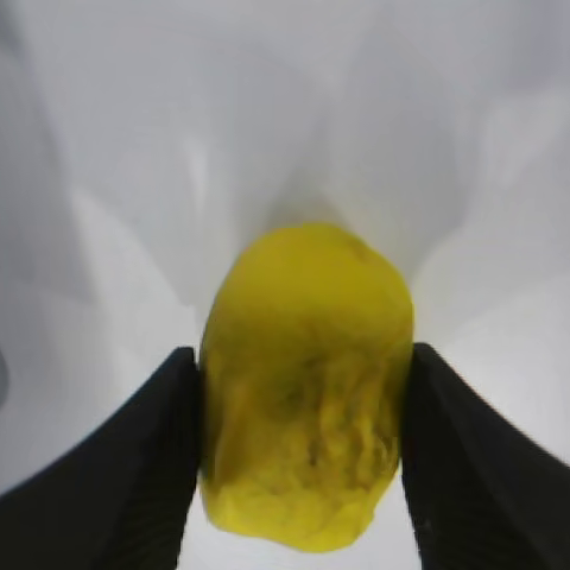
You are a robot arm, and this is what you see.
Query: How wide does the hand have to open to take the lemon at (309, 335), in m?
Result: 0.039 m.
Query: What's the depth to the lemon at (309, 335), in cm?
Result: 10.7 cm.
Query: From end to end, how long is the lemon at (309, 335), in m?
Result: 0.064 m.
